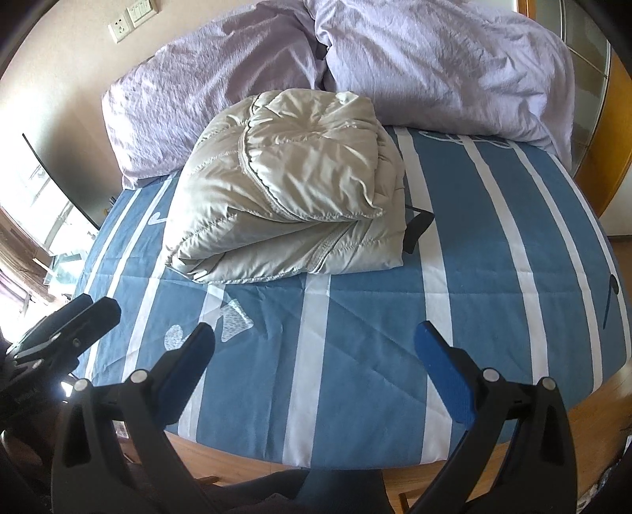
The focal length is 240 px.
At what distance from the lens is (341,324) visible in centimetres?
24.6

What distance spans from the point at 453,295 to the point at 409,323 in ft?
0.199

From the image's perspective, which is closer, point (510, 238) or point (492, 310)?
point (492, 310)

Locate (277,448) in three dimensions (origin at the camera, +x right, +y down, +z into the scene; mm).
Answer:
(-39, 195, 188)

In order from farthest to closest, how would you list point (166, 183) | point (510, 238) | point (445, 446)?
point (166, 183) > point (510, 238) > point (445, 446)

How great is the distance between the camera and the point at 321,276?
279mm

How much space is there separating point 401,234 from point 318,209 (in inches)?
3.79

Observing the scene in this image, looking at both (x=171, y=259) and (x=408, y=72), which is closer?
(x=171, y=259)

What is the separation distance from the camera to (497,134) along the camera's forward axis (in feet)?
1.109

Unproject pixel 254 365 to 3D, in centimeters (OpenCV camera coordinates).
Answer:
(-6.6, 11.8, 23.9)

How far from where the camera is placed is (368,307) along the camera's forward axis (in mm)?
249

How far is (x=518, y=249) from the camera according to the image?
23.4cm

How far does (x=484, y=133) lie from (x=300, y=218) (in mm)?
429

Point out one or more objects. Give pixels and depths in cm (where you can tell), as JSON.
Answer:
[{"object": "bedsheet", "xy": [395, 336], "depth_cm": 22.6}, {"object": "bright window", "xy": [35, 237]}]

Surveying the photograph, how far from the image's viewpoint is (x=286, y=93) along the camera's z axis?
0.277 m

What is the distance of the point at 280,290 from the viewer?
280 millimetres

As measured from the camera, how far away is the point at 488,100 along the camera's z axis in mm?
301

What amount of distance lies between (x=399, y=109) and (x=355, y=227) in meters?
0.289
